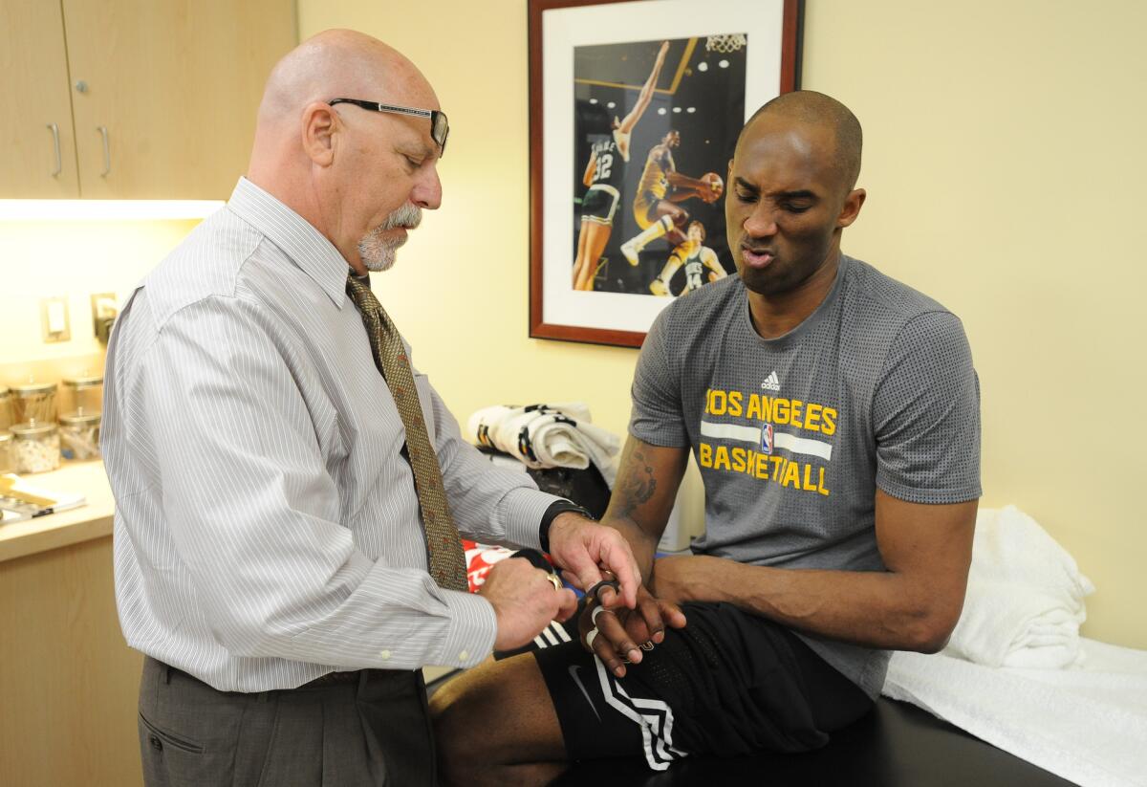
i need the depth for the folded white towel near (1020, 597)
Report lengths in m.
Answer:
2.0
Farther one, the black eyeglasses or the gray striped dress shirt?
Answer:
black eyeglasses
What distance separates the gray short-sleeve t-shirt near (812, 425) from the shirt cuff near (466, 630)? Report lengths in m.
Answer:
0.5
